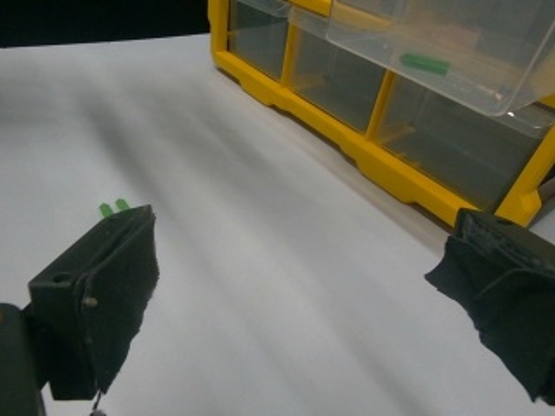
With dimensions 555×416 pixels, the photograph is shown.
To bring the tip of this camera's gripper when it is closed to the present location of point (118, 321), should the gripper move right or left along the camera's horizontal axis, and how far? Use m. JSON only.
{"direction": "left", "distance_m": 0.038}

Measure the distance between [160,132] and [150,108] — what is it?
4.9cm

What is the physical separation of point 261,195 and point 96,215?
12.1 cm

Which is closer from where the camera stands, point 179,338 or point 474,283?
point 474,283

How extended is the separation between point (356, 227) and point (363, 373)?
0.369 ft

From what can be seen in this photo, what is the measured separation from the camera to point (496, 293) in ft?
0.254

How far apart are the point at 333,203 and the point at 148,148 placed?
0.549 ft

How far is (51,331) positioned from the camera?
65 mm

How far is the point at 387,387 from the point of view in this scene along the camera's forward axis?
192 millimetres

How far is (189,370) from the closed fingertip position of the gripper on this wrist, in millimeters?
113

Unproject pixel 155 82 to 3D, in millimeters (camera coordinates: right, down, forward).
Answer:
(-141, -145, 427)

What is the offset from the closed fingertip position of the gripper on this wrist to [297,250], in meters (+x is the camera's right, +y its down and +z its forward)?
(0.009, 0.020, 0.144)

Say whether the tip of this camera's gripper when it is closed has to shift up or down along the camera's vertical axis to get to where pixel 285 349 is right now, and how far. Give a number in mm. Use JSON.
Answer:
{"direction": "down", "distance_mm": 67}

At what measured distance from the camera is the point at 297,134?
0.376m

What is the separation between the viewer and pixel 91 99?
378 millimetres

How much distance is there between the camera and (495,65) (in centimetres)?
16.9

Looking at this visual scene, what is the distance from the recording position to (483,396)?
195mm

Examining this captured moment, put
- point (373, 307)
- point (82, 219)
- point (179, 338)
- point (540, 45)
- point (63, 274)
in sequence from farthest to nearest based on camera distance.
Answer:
point (82, 219) → point (373, 307) → point (179, 338) → point (540, 45) → point (63, 274)

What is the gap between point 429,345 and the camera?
214 millimetres

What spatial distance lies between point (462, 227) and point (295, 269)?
158 millimetres

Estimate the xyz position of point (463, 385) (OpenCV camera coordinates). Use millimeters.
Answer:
(97, 92, 198)

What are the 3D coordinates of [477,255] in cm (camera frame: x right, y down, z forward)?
(4.5, 1.1, 8.6)

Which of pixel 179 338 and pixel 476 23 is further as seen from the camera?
pixel 179 338

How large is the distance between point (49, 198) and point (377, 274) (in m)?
0.235

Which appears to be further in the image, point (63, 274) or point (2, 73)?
point (2, 73)

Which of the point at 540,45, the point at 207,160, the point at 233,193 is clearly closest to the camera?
the point at 540,45

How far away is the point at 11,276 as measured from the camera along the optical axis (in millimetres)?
211
